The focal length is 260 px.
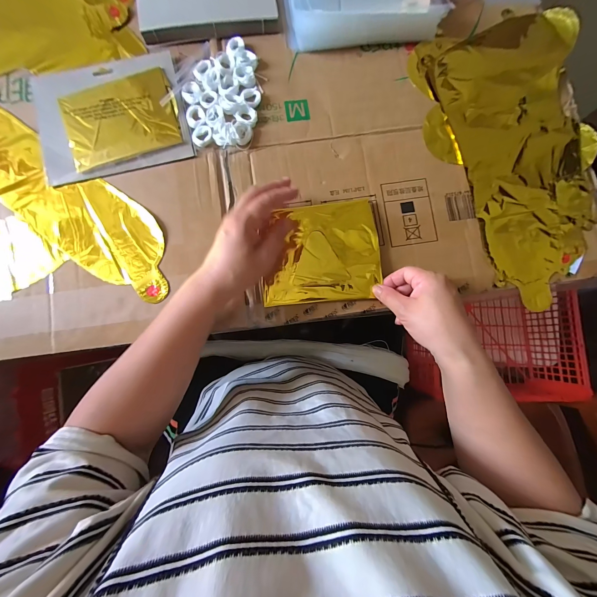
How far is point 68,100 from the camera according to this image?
1.185 ft

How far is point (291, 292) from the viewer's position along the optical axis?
1.114 ft

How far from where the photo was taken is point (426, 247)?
35.3 centimetres

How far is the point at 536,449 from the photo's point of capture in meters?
0.24

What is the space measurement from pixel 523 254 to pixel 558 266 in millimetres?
50

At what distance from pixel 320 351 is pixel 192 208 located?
0.35 metres

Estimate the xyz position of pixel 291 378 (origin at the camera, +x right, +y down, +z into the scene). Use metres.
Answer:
(-0.010, 0.118, 0.379)

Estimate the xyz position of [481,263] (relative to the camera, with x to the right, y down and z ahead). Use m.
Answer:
(0.249, -0.048, 0.352)

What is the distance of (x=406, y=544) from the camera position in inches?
6.01

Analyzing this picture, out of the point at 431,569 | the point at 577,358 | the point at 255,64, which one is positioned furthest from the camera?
the point at 577,358

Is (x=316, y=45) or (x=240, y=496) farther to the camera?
(x=316, y=45)

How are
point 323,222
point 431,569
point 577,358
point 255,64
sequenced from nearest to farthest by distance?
point 431,569
point 323,222
point 255,64
point 577,358

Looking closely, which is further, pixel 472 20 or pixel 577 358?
pixel 577 358

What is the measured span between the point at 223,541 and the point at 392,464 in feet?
0.41

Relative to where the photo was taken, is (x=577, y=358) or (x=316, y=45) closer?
(x=316, y=45)

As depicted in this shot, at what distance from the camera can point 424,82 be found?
37.7 cm

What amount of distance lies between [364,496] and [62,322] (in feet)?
1.30

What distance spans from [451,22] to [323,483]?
0.63 meters

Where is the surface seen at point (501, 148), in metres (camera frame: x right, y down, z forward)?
(0.285, -0.211, 0.363)

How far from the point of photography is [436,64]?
38.1cm

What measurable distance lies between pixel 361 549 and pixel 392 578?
0.02 m

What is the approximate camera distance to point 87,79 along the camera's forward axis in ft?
1.21

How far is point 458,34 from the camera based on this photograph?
393mm
